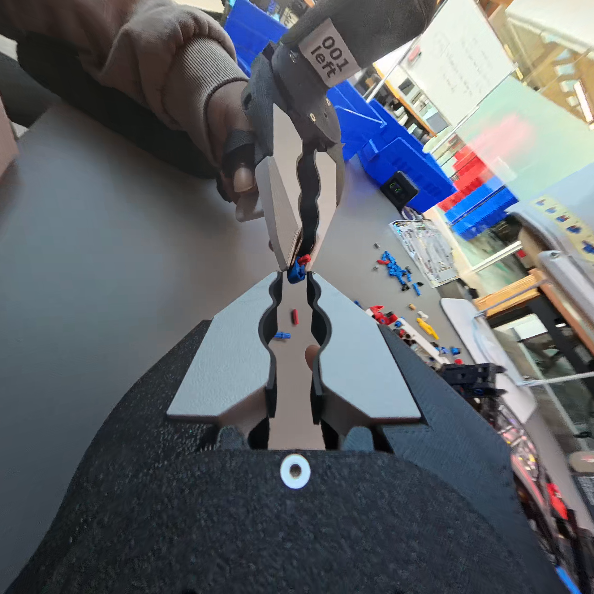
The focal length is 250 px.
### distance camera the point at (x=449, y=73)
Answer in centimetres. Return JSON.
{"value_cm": 235.1}

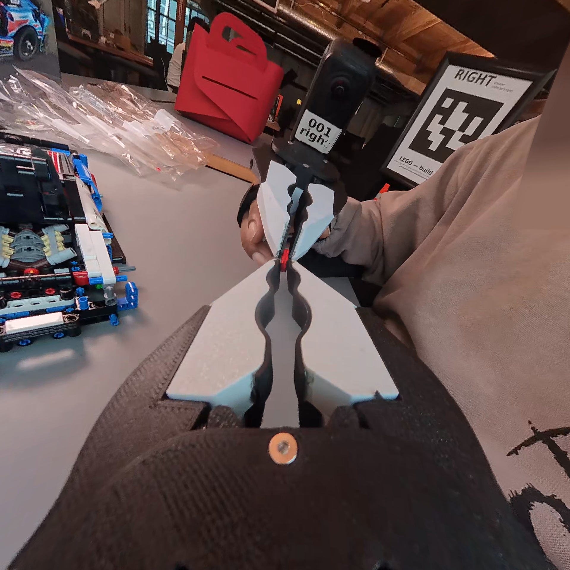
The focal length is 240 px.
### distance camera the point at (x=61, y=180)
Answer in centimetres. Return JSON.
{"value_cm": 20.1}

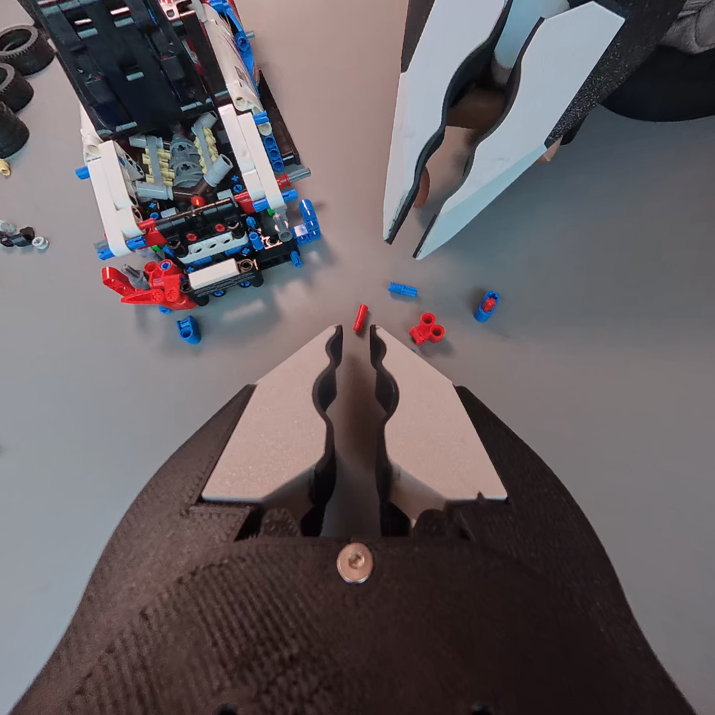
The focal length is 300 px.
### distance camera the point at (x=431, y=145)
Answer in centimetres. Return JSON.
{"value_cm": 12.7}

